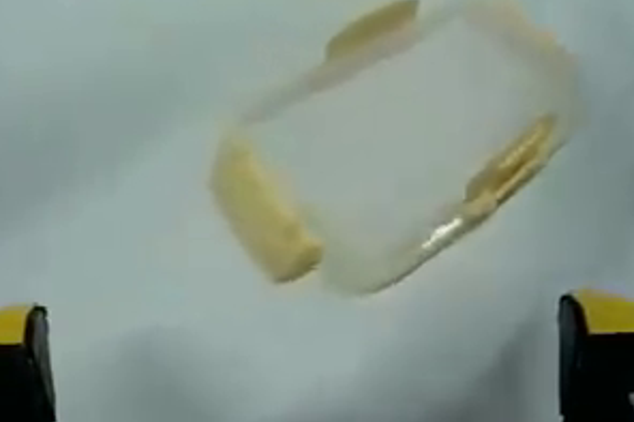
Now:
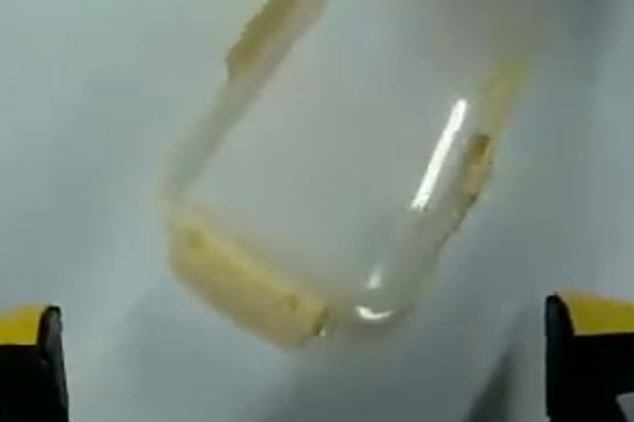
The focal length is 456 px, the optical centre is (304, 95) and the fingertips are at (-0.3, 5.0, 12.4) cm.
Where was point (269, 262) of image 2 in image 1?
[287, 193]
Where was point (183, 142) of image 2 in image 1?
[263, 90]
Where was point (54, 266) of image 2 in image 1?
[104, 156]
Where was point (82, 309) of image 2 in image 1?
[114, 198]
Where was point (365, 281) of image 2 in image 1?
[362, 247]
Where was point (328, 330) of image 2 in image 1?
[316, 274]
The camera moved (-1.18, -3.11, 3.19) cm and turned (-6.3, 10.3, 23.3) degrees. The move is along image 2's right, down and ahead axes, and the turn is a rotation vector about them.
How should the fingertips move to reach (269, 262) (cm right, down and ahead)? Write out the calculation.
In image 1: (287, 193)
Lens distortion: small
With the camera's turn undone = (287, 193) rotated by (6.3, -10.3, -23.3) degrees = (237, 159)
Shift in y = 159 − 262 = -103 px
Pixels from centre = 159 − 95 = 64 px
Depth = (focal length × move down − pixels from centre × move ahead) ÷ shift = (456 × (-3.11) − 64 × 3.19) ÷ (-103) = (-1418.16 − 204.16) ÷ (-103) = -1622.32 ÷ (-103) = 15.8 cm
Right of the camera ≈ -1.3 cm
Down from the camera ≈ 6.0 cm
From the fingertips = (right, down, depth) − fingertips = (-1.3, 6.0, 15.8) − (-0.3, 5.0, 12.4) = (-1.0, 1.0, 3.4) cm
If I closed now, would that point be between the fingertips? no
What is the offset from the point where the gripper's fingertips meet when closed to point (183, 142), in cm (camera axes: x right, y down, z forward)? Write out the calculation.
In image 1: (263, 90)
Lens distortion: small
With the camera's turn undone = (263, 90) rotated by (6.3, -10.3, -23.3) degrees = (171, 74)
Shift in y = 74 − 142 = -68 px
Pixels from centre = 74 − 95 = -21 px
Depth = (focal length × move down − pixels from centre × move ahead) ÷ shift = (456 × (-3.11) − (-21) × 3.19) ÷ (-68) = (-1418.16 − (-66.99)) ÷ (-68) = -1351.17 ÷ (-68) = 19.9 cm
Right of the camera ≈ -5.5 cm
Down from the camera ≈ 2.1 cm
From the fingertips = (right, down, depth) − fingertips = (-5.5, 2.1, 19.9) − (-0.3, 5.0, 12.4) = (-5.2, -2.9, 7.5) cm
If I closed now, would that point be between the fingertips? no
